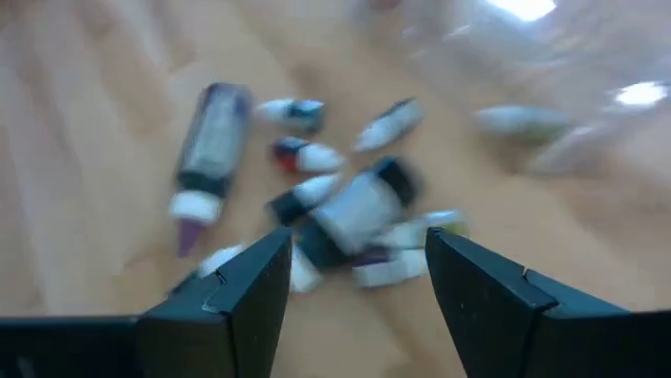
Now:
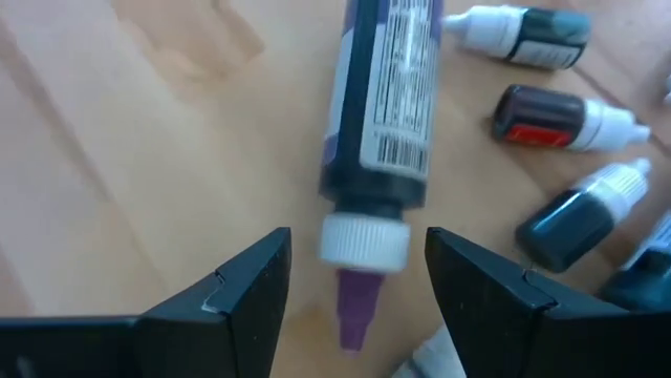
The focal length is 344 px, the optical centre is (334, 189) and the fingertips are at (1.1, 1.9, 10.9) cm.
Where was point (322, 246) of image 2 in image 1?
[173, 206]
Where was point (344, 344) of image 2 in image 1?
[180, 254]
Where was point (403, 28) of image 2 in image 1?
[220, 110]
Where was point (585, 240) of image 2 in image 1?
[291, 208]
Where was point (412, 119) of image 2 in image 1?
[218, 150]
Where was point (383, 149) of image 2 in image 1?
[201, 162]
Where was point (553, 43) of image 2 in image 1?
[302, 116]
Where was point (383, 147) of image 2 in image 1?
[201, 161]
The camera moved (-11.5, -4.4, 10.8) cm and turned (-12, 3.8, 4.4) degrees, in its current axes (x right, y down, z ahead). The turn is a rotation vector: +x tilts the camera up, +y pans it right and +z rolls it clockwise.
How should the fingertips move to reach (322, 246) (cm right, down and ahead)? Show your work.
Same point in image 1: (173, 206)
Lens distortion: small
Corrected for the turn = (173, 206) rotated by (12, -3.8, -4.4) degrees = (142, 147)
Disparity in x = 142 - 322 = -180 px
Pixels from centre = 142 - 334 = -192 px
Depth = (focal length * move right - pixels from centre * move ahead) / disparity = (344 * (-11.5) - (-192) * 10.8) / (-180) = (-3956 - (-2073.6)) / (-180) = -1882.4 / (-180) = 10.5 cm
Right of the camera = (x - centre x) * depth / focal length = (322 - 334) * 10.5 / 344 = -0.4 cm
Down from the camera = (y - centre y) * depth / focal length = (246 - 189) * 10.5 / 344 = 1.7 cm
From the fingertips = (right, down, depth) - fingertips = (-0.4, 1.7, 10.5) - (1.1, 1.9, 10.9) = (-1.5, -0.2, -0.4) cm
Between the fingers? yes
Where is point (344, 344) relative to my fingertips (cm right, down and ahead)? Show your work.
Same point in image 1: (180, 254)
Lens distortion: small
Corrected for the turn = (180, 254) rotated by (12, -3.8, -4.4) degrees = (158, 195)
Disparity in x = 158 - 344 = -186 px
Pixels from centre = 158 - 334 = -176 px
Depth = (focal length * move right - pixels from centre * move ahead) / disparity = (344 * (-11.5) - (-176) * 10.8) / (-186) = (-3956 - (-1900.8)) / (-186) = -2055.2 / (-186) = 11.0 cm
Right of the camera = (x - centre x) * depth / focal length = (344 - 334) * 11.0 / 344 = 0.3 cm
Down from the camera = (y - centre y) * depth / focal length = (344 - 189) * 11.0 / 344 = 5.0 cm
From the fingertips = (right, down, depth) - fingertips = (0.3, 5.0, 11.0) - (1.1, 1.9, 10.9) = (-0.8, 3.1, 0.1) cm
Between the fingers? no
